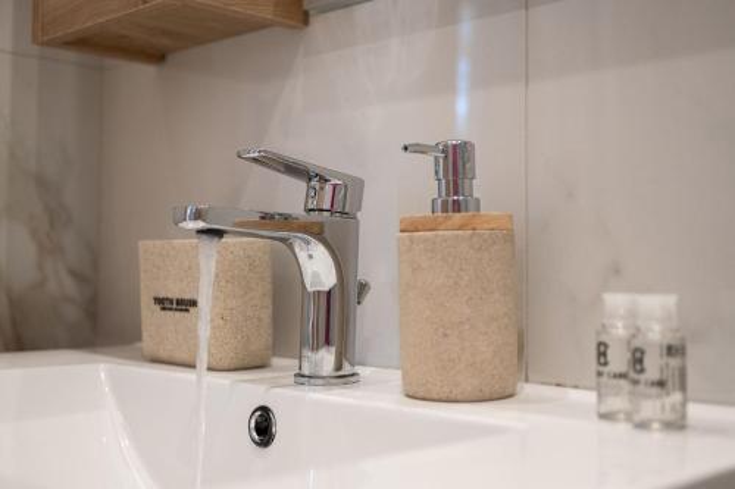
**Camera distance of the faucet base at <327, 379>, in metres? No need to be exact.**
Roughly 0.93 metres from the viewpoint.

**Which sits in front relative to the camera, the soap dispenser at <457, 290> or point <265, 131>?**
The soap dispenser at <457, 290> is closer.

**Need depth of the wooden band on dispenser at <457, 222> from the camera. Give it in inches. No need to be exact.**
About 33 inches from the camera.

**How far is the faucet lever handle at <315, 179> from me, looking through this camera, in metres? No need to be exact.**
0.93 metres or so.

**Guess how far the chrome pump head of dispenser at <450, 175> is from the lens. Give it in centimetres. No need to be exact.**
87 centimetres, roughly.

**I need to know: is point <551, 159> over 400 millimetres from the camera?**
yep

